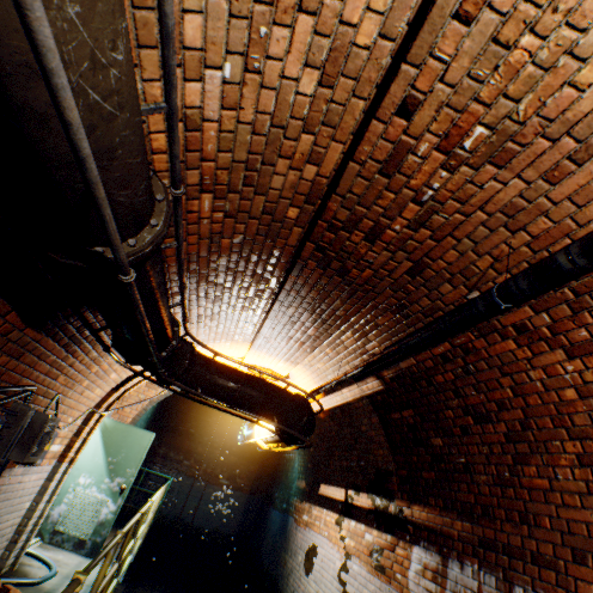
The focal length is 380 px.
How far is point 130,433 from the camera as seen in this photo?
7.06 m

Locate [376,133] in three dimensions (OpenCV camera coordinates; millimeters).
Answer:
(429, -865, 2083)

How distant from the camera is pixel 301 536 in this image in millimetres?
8104

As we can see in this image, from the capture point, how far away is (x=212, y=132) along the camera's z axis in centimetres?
222

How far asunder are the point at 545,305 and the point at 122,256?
8.43 feet

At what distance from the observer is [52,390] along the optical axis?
4.04m

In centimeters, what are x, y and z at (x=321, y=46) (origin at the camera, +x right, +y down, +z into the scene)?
(12, -114, 182)

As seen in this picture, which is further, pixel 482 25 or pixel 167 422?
pixel 167 422

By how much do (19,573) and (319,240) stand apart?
5.73 meters

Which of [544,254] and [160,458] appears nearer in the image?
[544,254]

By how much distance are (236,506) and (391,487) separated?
32.3 ft

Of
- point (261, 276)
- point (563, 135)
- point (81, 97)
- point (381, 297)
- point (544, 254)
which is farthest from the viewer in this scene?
point (261, 276)

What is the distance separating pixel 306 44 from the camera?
71.6 inches

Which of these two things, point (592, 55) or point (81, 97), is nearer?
point (81, 97)

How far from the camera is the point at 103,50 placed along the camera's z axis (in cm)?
100

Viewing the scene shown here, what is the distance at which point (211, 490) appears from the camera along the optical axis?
13.0 metres

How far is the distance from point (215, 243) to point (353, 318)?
1777 mm

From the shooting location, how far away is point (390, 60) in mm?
1853

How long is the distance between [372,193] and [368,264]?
793 mm

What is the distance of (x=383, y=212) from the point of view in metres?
2.56

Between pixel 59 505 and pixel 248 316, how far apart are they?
4.90 metres

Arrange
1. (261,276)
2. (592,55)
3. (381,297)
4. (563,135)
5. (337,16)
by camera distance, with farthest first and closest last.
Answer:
(261,276), (381,297), (563,135), (337,16), (592,55)

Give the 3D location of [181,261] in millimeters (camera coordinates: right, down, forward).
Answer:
(-748, -223, 2546)
